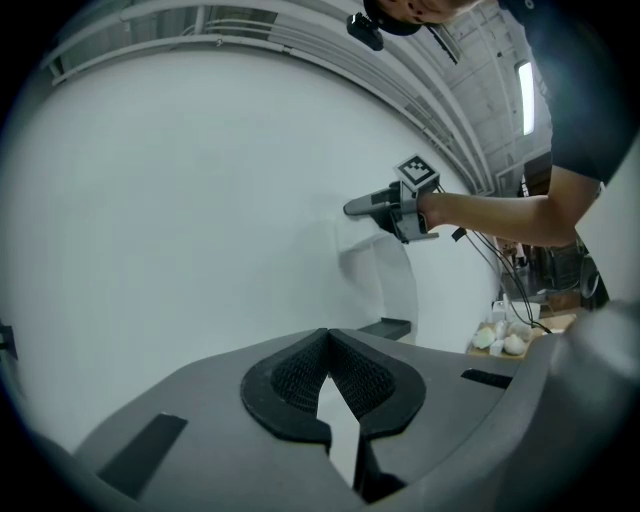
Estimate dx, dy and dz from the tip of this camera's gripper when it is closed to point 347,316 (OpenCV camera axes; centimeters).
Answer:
(4.7, 7.7, 19.4)

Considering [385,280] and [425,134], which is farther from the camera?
[425,134]

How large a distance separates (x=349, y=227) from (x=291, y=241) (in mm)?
117

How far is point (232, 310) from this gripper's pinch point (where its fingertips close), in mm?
186

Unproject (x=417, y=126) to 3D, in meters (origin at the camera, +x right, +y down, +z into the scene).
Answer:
(0.977, -1.315, 1.104)

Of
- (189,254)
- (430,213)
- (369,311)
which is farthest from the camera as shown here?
(369,311)

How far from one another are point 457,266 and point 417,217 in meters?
0.670

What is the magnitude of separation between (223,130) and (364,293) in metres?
0.525

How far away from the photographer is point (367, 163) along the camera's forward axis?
48.2cm

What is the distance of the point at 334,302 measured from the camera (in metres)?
0.298

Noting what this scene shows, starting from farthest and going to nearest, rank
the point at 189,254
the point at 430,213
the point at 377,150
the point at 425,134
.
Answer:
1. the point at 425,134
2. the point at 377,150
3. the point at 430,213
4. the point at 189,254

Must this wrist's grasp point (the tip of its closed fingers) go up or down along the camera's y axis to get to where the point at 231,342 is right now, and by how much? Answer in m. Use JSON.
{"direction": "down", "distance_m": 0.085}

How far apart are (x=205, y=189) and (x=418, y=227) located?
399mm

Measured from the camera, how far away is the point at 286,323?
0.247m

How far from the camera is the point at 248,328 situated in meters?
0.217

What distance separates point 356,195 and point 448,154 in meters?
1.838

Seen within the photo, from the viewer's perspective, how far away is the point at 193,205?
0.215 m

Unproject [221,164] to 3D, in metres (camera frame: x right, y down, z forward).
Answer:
(-0.208, -0.189, 0.252)

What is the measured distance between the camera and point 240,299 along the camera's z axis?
0.223 meters

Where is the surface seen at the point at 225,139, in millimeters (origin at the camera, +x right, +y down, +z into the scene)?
(-224, -270, 265)

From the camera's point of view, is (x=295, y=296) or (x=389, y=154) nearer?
(x=295, y=296)

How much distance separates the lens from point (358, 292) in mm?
331

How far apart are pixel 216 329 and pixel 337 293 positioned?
0.754 ft

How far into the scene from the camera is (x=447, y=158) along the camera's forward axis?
1.248m

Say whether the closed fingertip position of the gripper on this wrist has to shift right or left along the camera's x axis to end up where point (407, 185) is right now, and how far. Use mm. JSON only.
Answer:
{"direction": "right", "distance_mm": 141}

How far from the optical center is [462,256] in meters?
0.701

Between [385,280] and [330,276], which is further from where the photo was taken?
[385,280]
